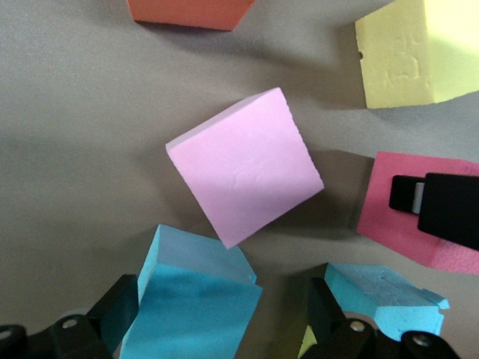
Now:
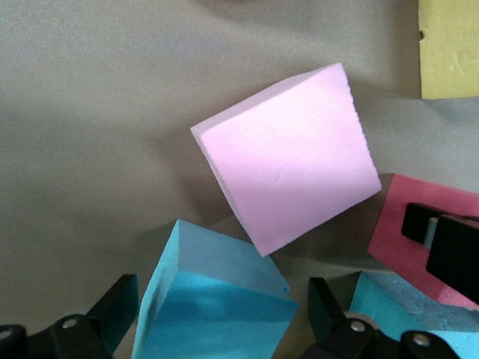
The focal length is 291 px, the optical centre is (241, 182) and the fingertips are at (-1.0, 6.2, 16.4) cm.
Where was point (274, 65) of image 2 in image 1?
[235, 87]
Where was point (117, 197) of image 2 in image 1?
[104, 208]
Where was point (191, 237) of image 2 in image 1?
[170, 238]
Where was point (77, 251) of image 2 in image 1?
[72, 256]
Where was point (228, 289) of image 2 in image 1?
[200, 277]
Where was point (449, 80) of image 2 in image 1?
[384, 92]
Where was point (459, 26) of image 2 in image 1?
[385, 49]
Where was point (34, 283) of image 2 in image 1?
[33, 287]
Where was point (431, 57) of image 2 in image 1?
[369, 73]
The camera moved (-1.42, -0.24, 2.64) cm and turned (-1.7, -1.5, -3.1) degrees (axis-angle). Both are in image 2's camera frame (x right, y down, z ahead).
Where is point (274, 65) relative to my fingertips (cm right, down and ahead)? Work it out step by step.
Same point in image 1: (235, 87)
Lens distortion: small
Corrected for the turn = (235, 87) rotated by (1.7, 1.5, 3.1) degrees = (248, 77)
Disparity in x = 248 - 274 = -26 px
Pixels from centre = 248 - 241 = 7 px
Depth = (focal length * move right - pixels from centre * move ahead) / disparity = (291 * (-1.42) - 7 * 2.64) / (-26) = (-413.22 - 18.48) / (-26) = -431.7 / (-26) = 16.6 cm
Right of the camera = (x - centre x) * depth / focal length = (274 - 241) * 16.6 / 291 = 1.9 cm
Down from the camera = (y - centre y) * depth / focal length = (65 - 182) * 16.6 / 291 = -6.7 cm
Offset = (right, down, depth) - fingertips = (1.9, -6.7, 16.6) - (-1.0, 6.2, 16.4) = (2.9, -12.9, 0.2) cm
Would the fingertips close on that exact spot? no
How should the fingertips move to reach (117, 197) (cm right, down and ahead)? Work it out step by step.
Same point in image 1: (104, 208)
Lens distortion: small
Corrected for the turn = (104, 208) rotated by (1.7, 1.5, 3.1) degrees = (112, 192)
Disparity in x = 112 - 117 = -5 px, too small to triangulate
Depth: about 16.4 cm
Right of the camera = (x - centre x) * depth / focal length = (117 - 241) * 16.4 / 291 = -7.0 cm
Down from the camera = (y - centre y) * depth / focal length = (197 - 182) * 16.4 / 291 = 0.8 cm
Offset = (right, down, depth) - fingertips = (-7.0, 0.8, 16.4) - (-1.0, 6.2, 16.4) = (-6.0, -5.4, 0.0) cm
Would the fingertips close on that exact spot? no
